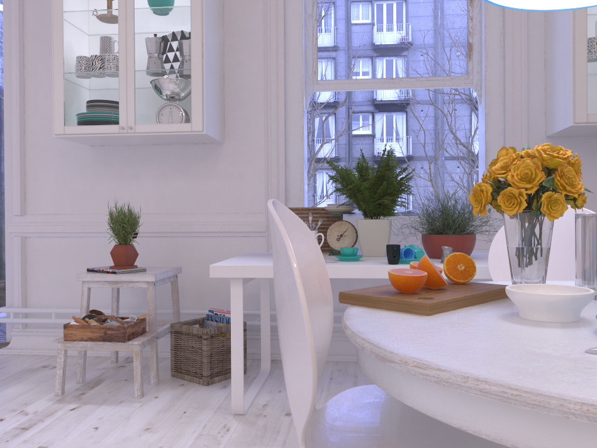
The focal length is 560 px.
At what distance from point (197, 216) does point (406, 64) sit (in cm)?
151

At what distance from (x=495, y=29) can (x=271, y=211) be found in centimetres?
272

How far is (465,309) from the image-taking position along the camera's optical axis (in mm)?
1081

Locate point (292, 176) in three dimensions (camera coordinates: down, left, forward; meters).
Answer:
(-0.28, 0.04, 3.23)

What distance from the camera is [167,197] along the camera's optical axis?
10.8 ft

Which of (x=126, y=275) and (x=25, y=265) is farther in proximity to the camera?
(x=25, y=265)

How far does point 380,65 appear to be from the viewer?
327 cm

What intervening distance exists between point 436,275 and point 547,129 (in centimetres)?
220

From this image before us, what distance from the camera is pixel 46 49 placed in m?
3.36

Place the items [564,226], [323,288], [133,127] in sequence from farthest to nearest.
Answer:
[133,127] → [564,226] → [323,288]

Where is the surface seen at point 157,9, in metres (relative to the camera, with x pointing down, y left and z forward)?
(-1.10, 0.72, 2.87)

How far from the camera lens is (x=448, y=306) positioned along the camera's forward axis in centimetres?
106

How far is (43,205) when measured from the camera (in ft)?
11.1

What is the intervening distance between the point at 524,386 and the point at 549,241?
698 millimetres

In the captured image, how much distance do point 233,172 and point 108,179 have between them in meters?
0.76

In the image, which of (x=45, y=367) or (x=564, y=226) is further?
(x=45, y=367)

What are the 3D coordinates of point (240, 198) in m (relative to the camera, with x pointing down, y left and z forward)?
(-0.15, 0.33, 3.24)

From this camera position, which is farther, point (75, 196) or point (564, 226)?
point (75, 196)

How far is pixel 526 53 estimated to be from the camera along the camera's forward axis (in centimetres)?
302

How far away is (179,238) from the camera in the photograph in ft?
10.8

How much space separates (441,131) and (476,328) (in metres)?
5.75

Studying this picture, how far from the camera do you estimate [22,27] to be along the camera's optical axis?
3369 mm

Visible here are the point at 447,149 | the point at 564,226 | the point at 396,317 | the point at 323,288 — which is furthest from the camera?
the point at 447,149
